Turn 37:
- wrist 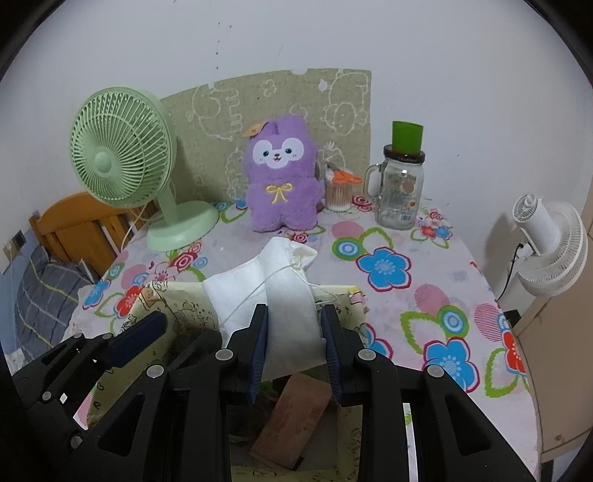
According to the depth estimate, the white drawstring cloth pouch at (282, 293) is 12.3 centimeters from the camera.
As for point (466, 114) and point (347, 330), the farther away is point (466, 114).
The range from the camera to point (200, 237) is 41.3 centimeters.
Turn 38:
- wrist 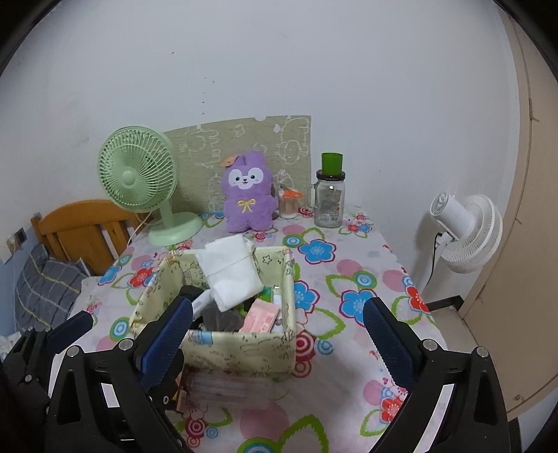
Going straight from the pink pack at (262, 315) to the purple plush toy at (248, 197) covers 32.0 centimeters.
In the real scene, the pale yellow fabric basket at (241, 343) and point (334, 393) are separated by 13.9 centimeters, point to point.
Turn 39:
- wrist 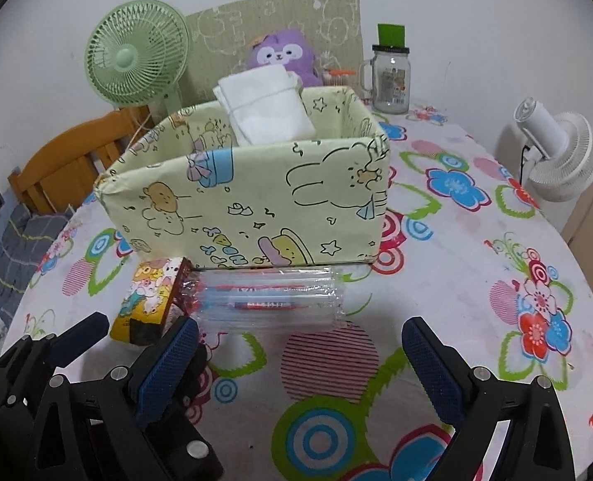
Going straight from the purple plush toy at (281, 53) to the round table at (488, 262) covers 48.7 centimeters.
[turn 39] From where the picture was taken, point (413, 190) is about 24.3 centimeters away.
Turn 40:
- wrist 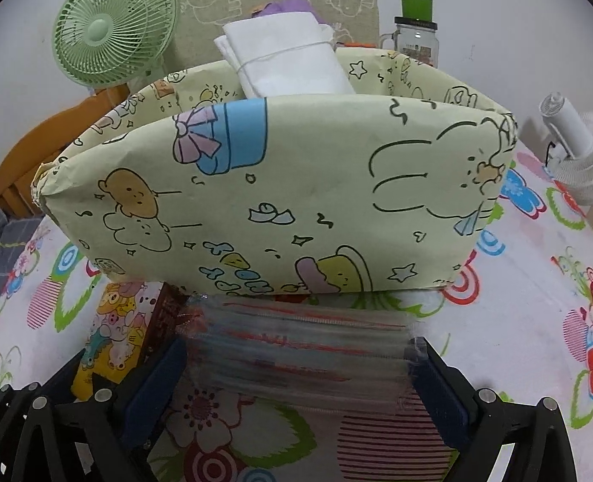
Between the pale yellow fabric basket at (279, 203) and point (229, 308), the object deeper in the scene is point (229, 308).
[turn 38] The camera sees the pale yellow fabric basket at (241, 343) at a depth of 19.2 centimeters.
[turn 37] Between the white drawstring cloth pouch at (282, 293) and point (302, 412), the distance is 11.0 centimeters.
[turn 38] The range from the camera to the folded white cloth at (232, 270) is 27.7 centimeters.
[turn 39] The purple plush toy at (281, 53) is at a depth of 40.0 centimeters.
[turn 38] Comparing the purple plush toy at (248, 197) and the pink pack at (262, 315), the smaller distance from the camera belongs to the pink pack.
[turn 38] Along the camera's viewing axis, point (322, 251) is 46.1 centimeters out.
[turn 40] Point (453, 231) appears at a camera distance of 8.9 centimeters.
